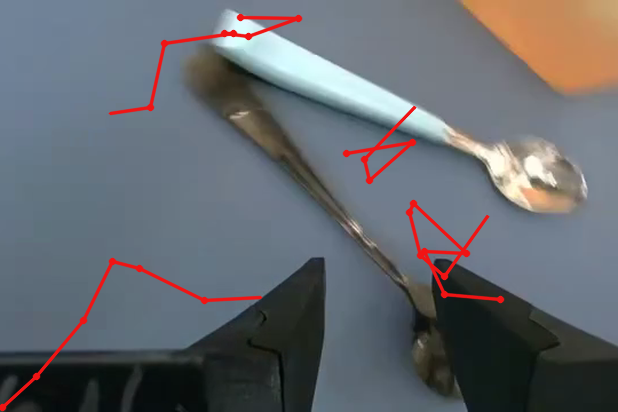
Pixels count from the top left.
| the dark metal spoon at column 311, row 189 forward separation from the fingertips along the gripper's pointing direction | 3.0 centimetres. |
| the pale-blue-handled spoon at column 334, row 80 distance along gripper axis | 4.2 centimetres. |
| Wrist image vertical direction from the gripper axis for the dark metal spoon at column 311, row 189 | Up. |
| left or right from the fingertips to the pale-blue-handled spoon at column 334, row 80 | Left. |
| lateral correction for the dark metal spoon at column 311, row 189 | Left. |
